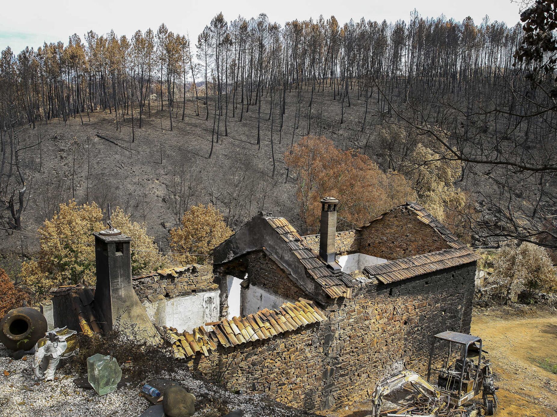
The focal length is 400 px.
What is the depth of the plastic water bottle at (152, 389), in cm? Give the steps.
Endpoints: (142, 386), (160, 395)
True size ≈ 28.4 cm
Size in pixels = √((160 - 142)² + (395 - 386)²) = 20 px
Distance = focal length × true size / size in pixels = 400 × 28.4 / 20 = 568.0 cm
